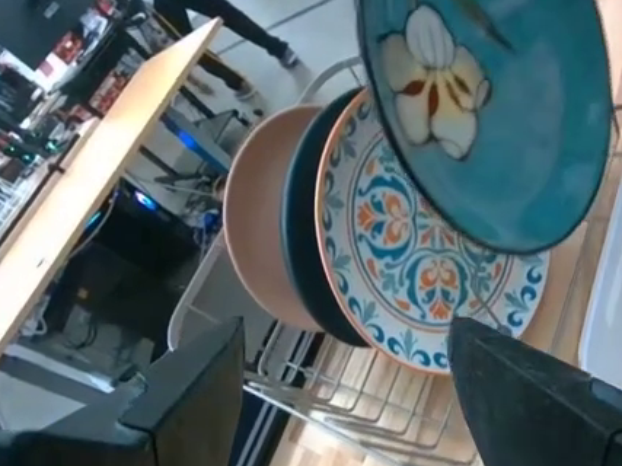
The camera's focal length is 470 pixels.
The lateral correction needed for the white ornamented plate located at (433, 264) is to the right.
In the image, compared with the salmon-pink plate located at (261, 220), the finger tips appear lower.
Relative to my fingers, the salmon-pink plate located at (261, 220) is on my left.
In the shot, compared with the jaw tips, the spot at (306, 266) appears higher.
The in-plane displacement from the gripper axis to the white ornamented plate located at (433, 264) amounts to 76 millimeters right and 61 millimeters down.
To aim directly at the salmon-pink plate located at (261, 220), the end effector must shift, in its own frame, down.
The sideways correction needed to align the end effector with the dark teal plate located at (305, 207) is 11 millimeters left.
